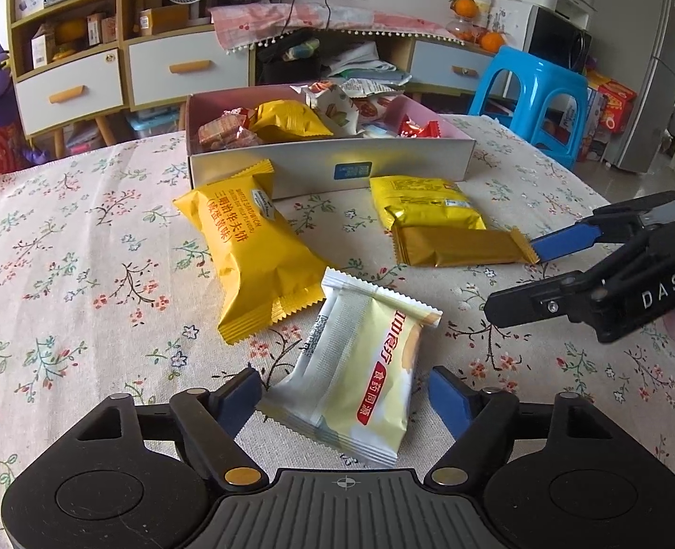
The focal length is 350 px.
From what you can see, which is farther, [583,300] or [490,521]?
[583,300]

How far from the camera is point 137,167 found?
31.3cm

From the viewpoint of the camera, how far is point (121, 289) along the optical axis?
19.6 cm

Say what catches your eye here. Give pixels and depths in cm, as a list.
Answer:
- gold bar wrapper (460,246): 22.8 cm
- box (394,163): 28.5 cm
- white-and-cream snack packet (356,373): 14.6 cm
- matt woven cloth (87,265): 20.8 cm
- yellow packet (252,255): 17.3 cm

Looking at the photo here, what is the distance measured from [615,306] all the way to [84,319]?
271 mm

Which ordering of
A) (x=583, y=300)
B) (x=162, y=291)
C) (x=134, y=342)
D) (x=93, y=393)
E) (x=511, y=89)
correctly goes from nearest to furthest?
1. (x=583, y=300)
2. (x=93, y=393)
3. (x=134, y=342)
4. (x=162, y=291)
5. (x=511, y=89)

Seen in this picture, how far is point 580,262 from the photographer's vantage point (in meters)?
0.25

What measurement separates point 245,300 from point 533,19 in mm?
1567

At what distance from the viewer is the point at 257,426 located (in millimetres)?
144

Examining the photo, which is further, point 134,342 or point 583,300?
point 134,342

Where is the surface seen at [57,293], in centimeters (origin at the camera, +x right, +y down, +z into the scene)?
(-19.4, 1.1, 18.7)

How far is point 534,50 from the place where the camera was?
108.5cm

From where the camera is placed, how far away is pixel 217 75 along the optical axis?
0.90 m

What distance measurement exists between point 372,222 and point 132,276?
0.17m

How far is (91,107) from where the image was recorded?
0.79 metres

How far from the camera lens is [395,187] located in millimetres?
258

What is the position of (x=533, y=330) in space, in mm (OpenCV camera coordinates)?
(121, 34, 193)

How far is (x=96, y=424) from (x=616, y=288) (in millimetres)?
176
